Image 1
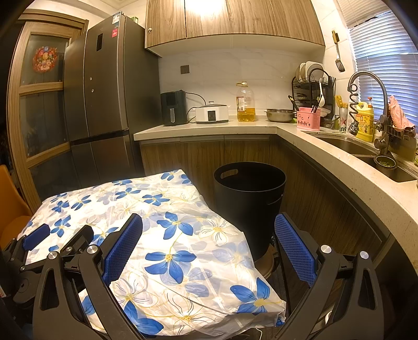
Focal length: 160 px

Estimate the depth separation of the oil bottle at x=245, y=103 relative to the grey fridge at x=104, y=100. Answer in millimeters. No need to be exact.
roughly 344 millimeters
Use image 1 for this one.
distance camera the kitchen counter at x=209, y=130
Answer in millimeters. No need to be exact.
roughly 981 millimeters
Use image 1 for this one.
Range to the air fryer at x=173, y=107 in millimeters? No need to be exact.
roughly 1248 millimeters
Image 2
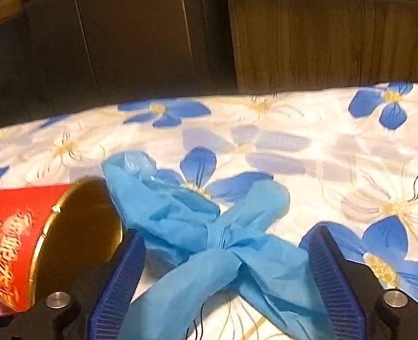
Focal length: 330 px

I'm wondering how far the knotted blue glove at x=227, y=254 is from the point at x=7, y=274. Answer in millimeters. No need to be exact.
roughly 88 millimeters
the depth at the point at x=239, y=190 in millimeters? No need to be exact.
roughly 207 millimeters
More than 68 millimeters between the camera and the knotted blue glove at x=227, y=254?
yep
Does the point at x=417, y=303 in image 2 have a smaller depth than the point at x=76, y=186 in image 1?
yep
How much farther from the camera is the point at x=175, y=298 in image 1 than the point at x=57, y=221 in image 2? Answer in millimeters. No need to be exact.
97 millimeters
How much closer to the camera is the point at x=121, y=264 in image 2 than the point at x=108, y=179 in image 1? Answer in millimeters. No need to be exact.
992 millimeters
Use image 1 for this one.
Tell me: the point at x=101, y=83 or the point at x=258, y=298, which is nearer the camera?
the point at x=258, y=298
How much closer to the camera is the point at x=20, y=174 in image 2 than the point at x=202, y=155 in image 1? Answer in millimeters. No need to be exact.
811 millimeters
